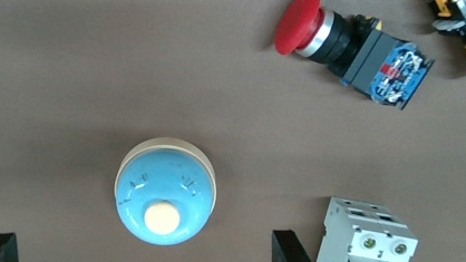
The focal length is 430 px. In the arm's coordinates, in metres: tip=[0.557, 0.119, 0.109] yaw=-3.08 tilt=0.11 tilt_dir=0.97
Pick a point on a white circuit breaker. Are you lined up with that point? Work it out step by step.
White circuit breaker: pixel (367, 250)
Going straight down, the gripper lands at: (163, 152)
Error right in the image: about 0.114 m
Error up in the image: about -0.050 m
Image right, in the arm's axes = (cos(yaw), sin(yaw)) = (cos(-3.08), sin(-3.08)) = (-0.998, -0.062)
Image up, in the arm's axes = (-sin(yaw), cos(yaw)) = (0.062, -0.998)
Move = error right * image right + error up * image up = 0.114 * (-0.998, -0.062) + (-0.050) * (0.062, -0.998) = (-0.117, 0.043) m
New position = tip + move = (0.557, 0.119) + (-0.117, 0.043) = (0.440, 0.162) m
Length of the move = sqrt((-0.117)^2 + 0.043^2) = 0.125 m
Lined up (within 0.02 m)? 0.125 >= 0.02, so no
